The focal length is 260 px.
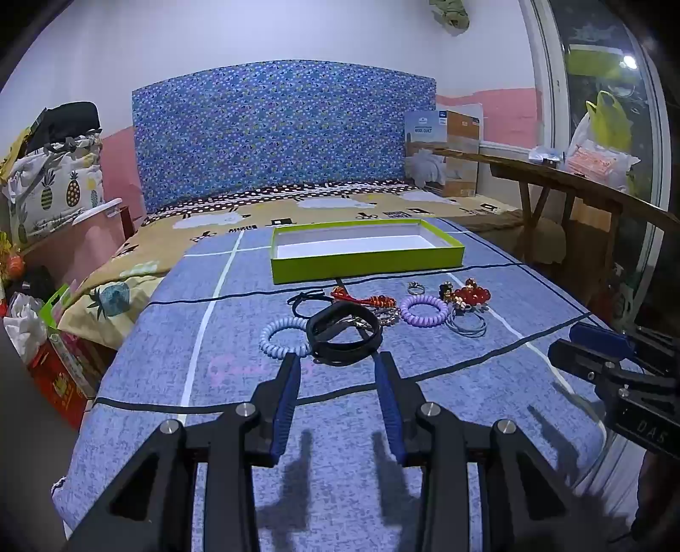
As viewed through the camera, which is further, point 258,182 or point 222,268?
point 258,182

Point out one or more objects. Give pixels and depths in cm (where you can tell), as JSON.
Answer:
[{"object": "empty lime-green box", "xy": [366, 263], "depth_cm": 33.6}, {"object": "blue patterned headboard", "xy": [272, 128], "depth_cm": 124.6}, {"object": "purple coil bracelet", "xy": [424, 311]}, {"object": "pale blue coil bracelet", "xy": [283, 338]}, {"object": "small ring", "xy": [415, 289]}, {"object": "black band", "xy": [344, 336]}]

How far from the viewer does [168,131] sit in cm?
104.3

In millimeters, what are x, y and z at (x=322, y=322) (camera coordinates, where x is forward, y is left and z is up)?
(225, 12, -26)

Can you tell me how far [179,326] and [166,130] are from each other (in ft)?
4.833

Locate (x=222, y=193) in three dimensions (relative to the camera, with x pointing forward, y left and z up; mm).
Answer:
(1340, 660, 572)

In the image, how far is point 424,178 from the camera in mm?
1416

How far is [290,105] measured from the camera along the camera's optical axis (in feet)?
3.962

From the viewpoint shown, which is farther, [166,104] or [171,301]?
[166,104]

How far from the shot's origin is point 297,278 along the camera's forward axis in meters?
0.330

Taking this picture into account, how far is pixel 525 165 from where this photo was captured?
16.83 inches

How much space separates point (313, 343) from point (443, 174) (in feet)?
4.608

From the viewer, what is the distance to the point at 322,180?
1.492 meters

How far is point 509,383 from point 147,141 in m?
1.764

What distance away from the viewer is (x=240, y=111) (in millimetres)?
1136

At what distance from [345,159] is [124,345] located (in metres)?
1.557

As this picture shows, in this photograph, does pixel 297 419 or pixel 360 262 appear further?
pixel 360 262

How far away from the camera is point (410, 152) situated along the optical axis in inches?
57.25
